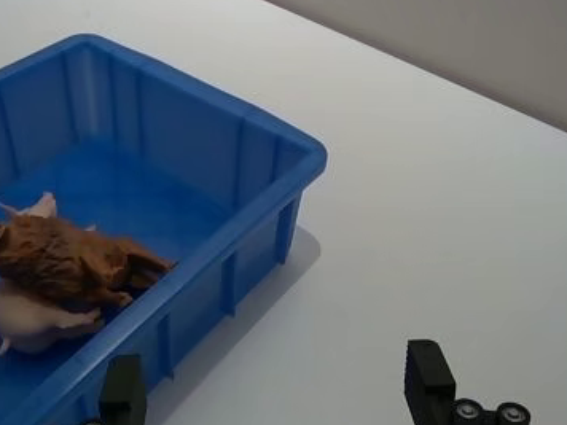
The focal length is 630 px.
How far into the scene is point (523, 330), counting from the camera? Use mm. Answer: 342 millimetres
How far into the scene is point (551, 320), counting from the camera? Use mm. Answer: 348 millimetres
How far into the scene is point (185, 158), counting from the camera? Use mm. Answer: 371 millimetres
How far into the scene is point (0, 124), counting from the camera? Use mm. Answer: 341 millimetres
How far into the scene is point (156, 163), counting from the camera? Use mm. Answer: 388 millimetres
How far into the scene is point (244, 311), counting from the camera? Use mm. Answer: 326 millimetres
